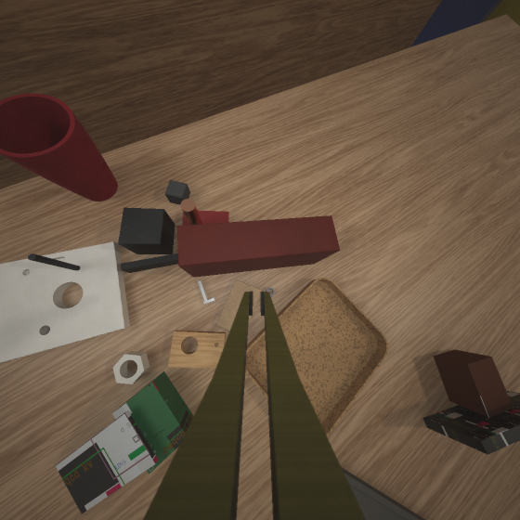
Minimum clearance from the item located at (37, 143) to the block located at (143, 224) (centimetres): 5.6
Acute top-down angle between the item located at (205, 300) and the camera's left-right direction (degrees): 68
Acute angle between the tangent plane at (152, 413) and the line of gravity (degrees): 90
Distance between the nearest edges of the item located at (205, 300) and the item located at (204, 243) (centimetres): 0.6
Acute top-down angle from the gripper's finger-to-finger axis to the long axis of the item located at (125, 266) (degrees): 14
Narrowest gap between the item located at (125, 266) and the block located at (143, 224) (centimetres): 0.7
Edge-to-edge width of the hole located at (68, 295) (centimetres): 3.5
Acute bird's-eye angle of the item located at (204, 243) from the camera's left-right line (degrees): 8
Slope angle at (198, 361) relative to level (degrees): 0
